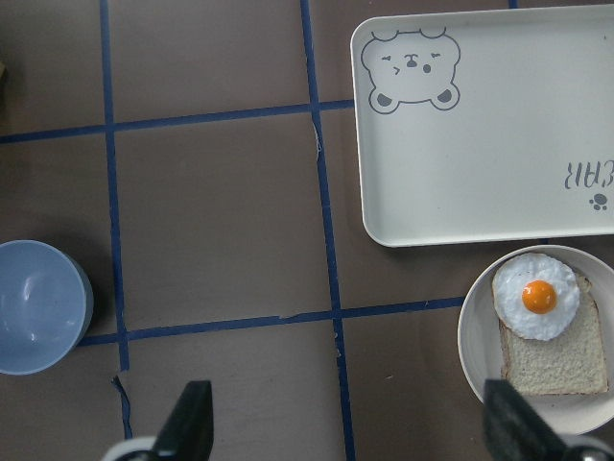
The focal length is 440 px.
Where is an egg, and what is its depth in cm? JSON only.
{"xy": [535, 292], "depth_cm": 46.0}
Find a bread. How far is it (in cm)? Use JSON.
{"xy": [566, 364], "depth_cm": 46.9}
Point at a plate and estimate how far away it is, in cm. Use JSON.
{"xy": [568, 413], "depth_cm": 47.2}
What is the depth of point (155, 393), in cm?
49.2
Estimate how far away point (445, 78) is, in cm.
51.6
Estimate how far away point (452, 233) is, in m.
0.50
